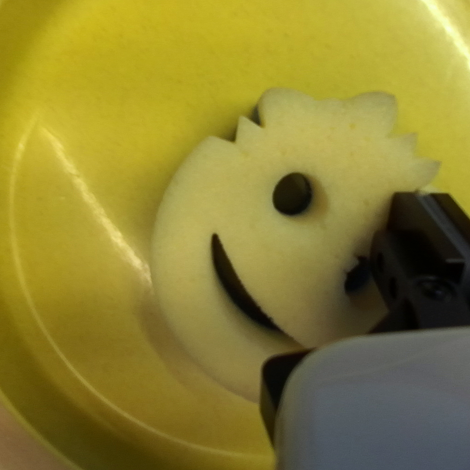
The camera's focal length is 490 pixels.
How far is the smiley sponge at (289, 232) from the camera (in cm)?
15.5
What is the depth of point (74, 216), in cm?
19.1
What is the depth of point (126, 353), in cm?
20.0
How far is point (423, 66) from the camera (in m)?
0.181
